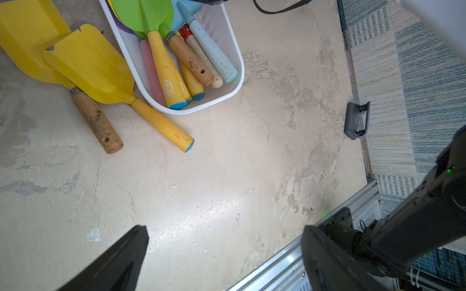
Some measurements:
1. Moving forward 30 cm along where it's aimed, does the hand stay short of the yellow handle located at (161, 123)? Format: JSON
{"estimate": false}
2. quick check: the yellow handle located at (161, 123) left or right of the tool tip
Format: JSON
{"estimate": "left"}
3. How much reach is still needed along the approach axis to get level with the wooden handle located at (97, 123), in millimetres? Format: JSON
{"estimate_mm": 126}
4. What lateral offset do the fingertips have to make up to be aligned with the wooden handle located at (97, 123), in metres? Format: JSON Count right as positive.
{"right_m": -0.157}
